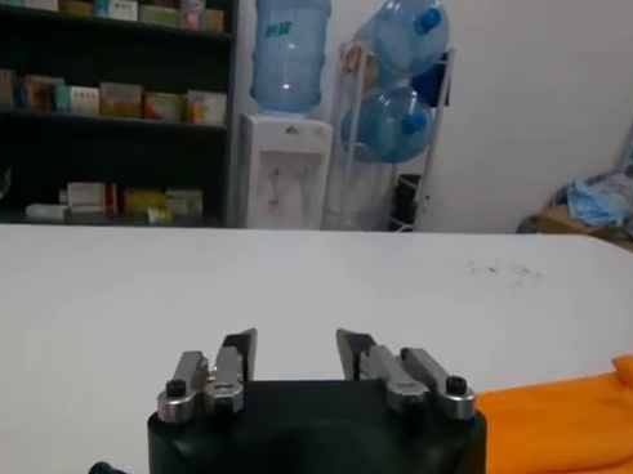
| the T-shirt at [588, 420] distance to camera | 331 mm. |
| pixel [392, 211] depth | 2069 mm. |
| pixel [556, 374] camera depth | 400 mm. |
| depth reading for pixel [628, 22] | 2144 mm. |
